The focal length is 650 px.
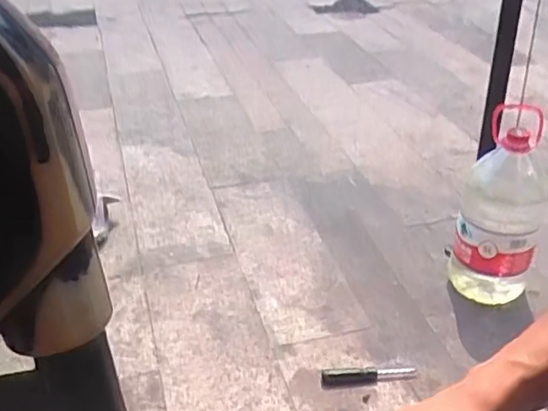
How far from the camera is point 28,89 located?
6.18 inches

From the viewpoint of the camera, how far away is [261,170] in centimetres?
159.1

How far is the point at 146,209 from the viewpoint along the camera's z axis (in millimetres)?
1414

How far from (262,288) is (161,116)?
0.69m

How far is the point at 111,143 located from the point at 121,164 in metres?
0.06

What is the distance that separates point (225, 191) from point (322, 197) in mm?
225

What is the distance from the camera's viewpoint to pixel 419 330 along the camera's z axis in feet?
3.83

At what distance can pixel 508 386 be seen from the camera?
0.41 metres

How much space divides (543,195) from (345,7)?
1.85 m

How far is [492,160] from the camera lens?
115.1 cm

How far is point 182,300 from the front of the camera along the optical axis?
119.9cm

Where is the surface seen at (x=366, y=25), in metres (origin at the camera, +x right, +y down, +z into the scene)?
(0.396, -0.767, 2.746)

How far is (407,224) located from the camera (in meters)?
1.43

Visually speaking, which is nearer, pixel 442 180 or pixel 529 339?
pixel 529 339

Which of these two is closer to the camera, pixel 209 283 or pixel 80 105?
pixel 209 283

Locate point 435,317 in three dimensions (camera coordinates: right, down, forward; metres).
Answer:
(0.302, 0.211, 1.198)

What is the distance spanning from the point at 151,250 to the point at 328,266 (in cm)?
35.5

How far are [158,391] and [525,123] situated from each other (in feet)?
2.50

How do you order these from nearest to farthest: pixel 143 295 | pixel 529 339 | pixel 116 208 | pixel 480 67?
pixel 529 339 < pixel 143 295 < pixel 116 208 < pixel 480 67

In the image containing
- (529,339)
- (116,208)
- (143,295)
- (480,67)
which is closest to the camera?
(529,339)

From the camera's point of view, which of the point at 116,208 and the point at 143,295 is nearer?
the point at 143,295

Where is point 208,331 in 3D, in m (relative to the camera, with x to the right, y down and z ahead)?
(-0.113, 0.220, 1.135)

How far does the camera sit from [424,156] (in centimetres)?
171.0
